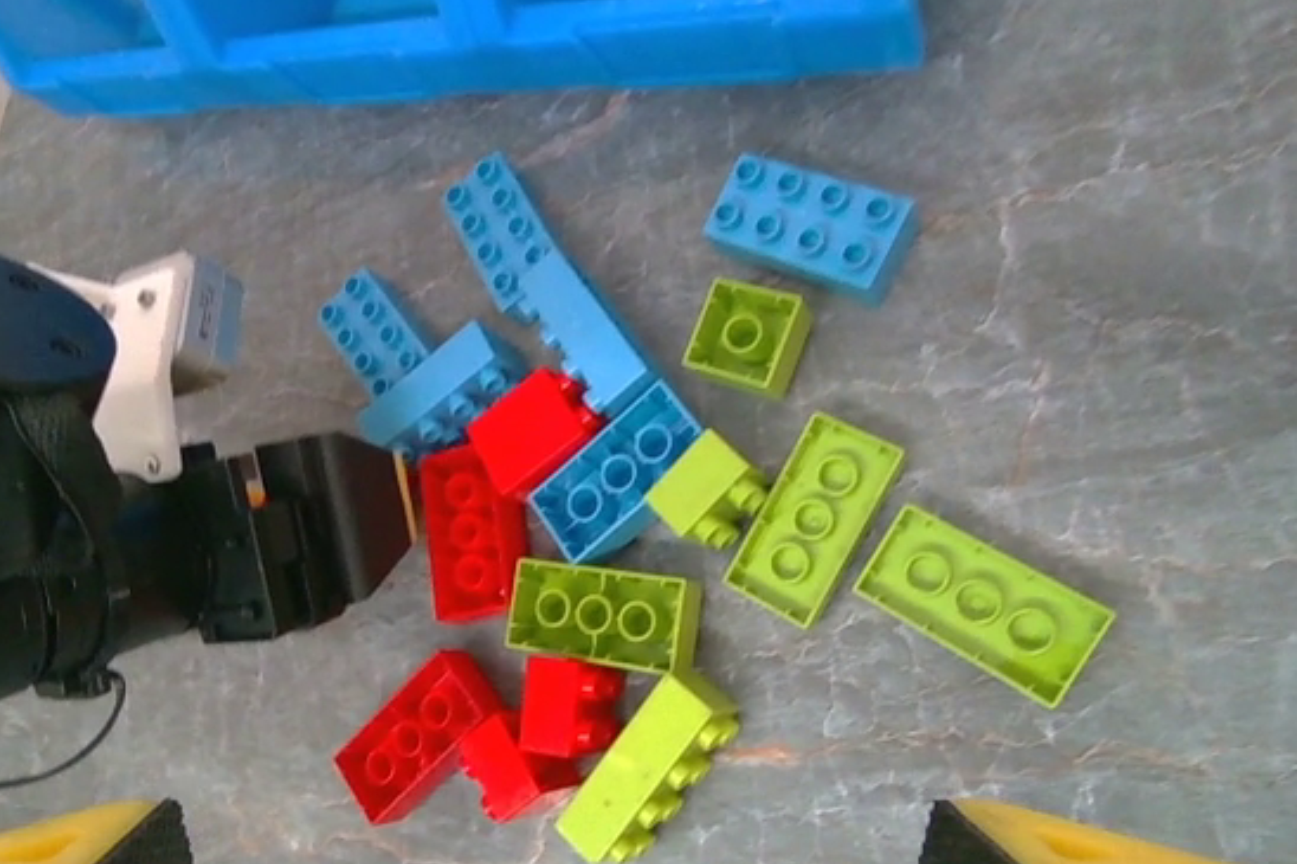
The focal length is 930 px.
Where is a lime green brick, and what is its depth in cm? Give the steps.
Pixel: (999, 614)
Edges: (955, 652), (1011, 557)
Span in the image = √((1011 - 955)² + (652 - 557)²) = 110 px
True span ≈ 3.3 cm
Distance from the camera = focal length · true span / span in the image = 930 · 3.3 / 110 = 27.9 cm
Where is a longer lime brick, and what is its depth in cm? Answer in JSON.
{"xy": [630, 791], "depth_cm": 29.0}
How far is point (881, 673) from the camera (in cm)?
29.1
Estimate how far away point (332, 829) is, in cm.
37.8
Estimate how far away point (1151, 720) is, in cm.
25.6
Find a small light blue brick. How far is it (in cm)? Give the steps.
Pixel: (789, 218)
Edges: (721, 195), (902, 255)
Span in the image = √((902 - 721)² + (255 - 195)²) = 191 px
True span ≈ 6.6 cm
Distance from the camera = focal length · true span / span in the image = 930 · 6.6 / 191 = 32.1 cm
